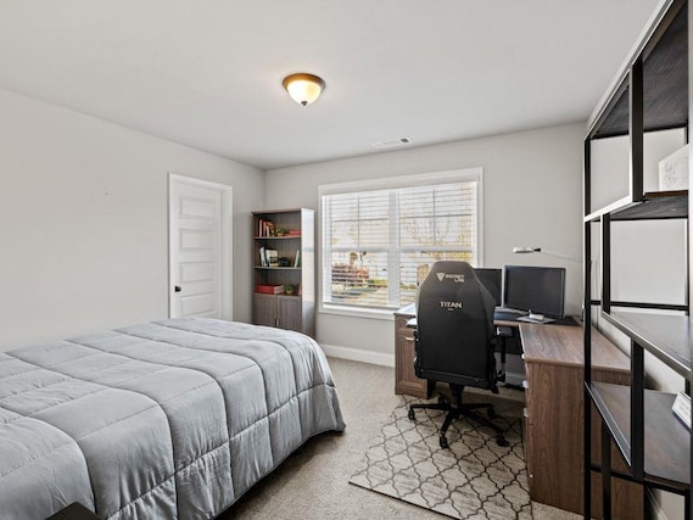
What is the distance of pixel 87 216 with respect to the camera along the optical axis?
3082 millimetres

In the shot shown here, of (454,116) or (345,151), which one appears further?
(345,151)

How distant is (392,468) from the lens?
7.36ft

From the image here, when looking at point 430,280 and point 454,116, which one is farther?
point 454,116

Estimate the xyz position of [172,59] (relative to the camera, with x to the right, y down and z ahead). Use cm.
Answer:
(-107, -123, 220)

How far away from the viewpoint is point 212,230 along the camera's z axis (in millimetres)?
4399

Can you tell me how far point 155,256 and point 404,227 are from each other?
2.73m

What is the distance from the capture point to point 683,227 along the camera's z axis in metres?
1.79

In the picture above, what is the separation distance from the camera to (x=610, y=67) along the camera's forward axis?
2366 millimetres

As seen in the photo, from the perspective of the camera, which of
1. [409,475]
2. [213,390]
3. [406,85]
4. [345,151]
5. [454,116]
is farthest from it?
[345,151]

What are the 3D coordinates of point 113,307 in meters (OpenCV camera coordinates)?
(-2.14, 0.44, 3.27)

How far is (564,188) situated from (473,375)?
2.08m

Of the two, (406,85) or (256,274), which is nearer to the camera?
(406,85)

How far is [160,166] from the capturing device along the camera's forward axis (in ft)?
12.1

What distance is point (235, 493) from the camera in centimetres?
178

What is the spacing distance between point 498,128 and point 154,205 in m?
3.47

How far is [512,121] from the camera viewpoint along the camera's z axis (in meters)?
3.29

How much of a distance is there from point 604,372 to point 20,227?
3.94 meters

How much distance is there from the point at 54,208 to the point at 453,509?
3523mm

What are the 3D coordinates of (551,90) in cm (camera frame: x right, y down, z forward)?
(150, -124, 270)

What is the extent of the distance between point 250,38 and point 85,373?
2.01 meters

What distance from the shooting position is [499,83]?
8.44 feet

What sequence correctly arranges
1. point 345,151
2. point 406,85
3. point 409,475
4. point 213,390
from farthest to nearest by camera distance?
1. point 345,151
2. point 406,85
3. point 409,475
4. point 213,390
